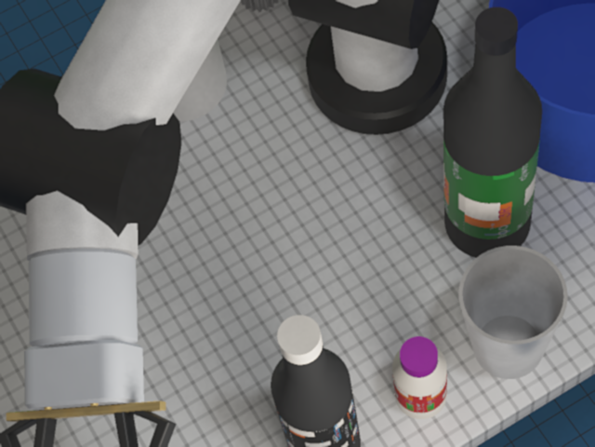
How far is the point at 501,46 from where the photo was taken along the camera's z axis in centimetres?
102.9

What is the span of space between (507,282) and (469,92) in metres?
0.19

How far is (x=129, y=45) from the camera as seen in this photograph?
3.121 feet

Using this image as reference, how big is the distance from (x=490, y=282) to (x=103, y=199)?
37.4cm

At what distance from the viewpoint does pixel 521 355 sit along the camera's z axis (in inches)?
45.68

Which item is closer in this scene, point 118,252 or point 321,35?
point 118,252

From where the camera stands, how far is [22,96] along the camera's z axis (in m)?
0.99

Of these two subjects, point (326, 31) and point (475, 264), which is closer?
point (475, 264)

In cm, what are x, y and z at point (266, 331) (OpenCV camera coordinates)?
(-2.7, 9.3, 127.0)

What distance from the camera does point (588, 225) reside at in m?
1.29

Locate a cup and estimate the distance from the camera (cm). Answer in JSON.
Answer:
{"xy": [511, 308], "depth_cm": 124.1}

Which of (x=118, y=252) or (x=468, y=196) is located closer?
(x=118, y=252)

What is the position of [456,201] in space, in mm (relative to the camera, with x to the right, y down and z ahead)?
(131, -18, 1213)

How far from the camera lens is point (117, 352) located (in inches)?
37.96

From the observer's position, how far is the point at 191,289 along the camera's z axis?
1.29m

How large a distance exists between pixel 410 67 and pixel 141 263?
0.30 m

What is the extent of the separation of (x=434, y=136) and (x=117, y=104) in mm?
449

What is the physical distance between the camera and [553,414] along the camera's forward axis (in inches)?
82.77
